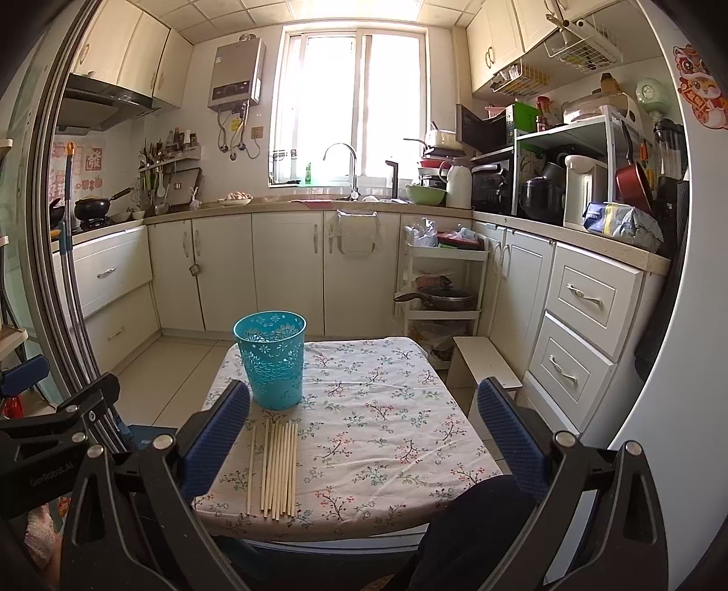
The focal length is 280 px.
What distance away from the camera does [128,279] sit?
3.619 ft

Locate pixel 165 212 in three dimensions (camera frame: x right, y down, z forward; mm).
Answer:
(-1343, -621, 1468)

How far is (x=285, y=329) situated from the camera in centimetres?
54.3

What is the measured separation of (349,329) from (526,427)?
1.43 m

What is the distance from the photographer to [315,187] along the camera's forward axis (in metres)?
1.75

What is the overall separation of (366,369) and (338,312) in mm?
847

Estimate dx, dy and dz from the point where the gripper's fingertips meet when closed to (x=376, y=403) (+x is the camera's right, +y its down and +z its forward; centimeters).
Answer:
(2.2, 15.6, 39.0)

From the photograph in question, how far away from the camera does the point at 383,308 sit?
1454 mm

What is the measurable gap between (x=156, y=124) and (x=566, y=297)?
2.70 meters

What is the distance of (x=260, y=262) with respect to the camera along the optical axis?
135.4cm

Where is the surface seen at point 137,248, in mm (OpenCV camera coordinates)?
(-1265, -311, 1158)

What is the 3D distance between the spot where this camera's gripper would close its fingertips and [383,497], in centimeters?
29.5

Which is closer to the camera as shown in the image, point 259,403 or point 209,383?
point 259,403

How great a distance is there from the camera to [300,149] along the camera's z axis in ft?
5.48

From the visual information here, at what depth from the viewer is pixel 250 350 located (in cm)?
43.0

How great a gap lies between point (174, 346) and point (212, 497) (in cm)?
148.3

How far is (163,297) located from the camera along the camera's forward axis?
1.39m

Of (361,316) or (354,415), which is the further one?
(361,316)

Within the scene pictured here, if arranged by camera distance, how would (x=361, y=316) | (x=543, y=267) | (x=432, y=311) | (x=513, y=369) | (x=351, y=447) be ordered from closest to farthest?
(x=351, y=447) < (x=543, y=267) < (x=513, y=369) < (x=432, y=311) < (x=361, y=316)

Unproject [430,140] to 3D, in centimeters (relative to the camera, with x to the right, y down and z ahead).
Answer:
(41.0, -101.9, 148.4)

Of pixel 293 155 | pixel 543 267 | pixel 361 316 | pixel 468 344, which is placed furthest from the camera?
pixel 293 155

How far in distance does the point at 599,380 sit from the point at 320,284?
4.104 feet

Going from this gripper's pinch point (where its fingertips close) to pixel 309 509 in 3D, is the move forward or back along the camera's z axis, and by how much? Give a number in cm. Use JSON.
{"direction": "forward", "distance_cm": 16.2}

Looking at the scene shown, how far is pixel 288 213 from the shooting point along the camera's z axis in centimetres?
127.4

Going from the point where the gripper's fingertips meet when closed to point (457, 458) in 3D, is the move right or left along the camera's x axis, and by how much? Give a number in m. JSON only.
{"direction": "right", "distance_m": 0.145}

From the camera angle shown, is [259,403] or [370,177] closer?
[259,403]

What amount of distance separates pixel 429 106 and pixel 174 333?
2292 millimetres
